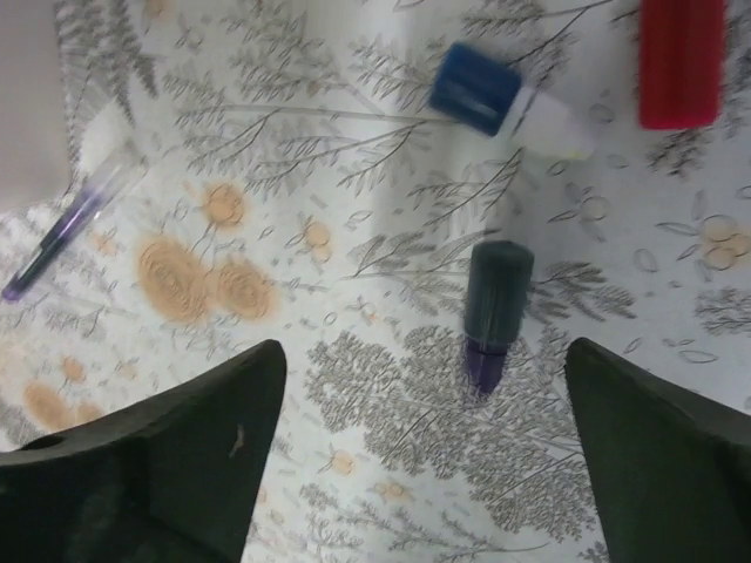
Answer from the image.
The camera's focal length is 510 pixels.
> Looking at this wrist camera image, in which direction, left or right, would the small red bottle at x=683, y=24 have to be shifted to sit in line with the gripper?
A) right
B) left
B
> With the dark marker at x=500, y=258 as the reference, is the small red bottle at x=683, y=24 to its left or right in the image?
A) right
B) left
A
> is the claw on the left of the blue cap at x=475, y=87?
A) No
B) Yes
B
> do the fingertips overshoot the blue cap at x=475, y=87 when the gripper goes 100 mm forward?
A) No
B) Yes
B
